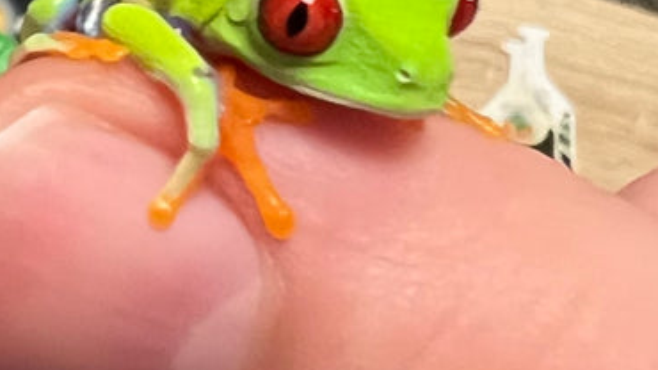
As for pixel (347, 228) and the white plastic object at (534, 98), the farther away is the white plastic object at (534, 98).
As the crow flies, the white plastic object at (534, 98) to pixel (290, 296) is 14.1 cm.
Looking through the camera, pixel (484, 175) is about 23.2 cm away.
In camera coordinates, pixel (290, 296) has a depth of 22.0 cm.
In camera coordinates, pixel (513, 305) has a depth of 22.5 cm.
The direct distance between pixel (513, 305) and pixel (347, 228) works out to 2.0 cm.
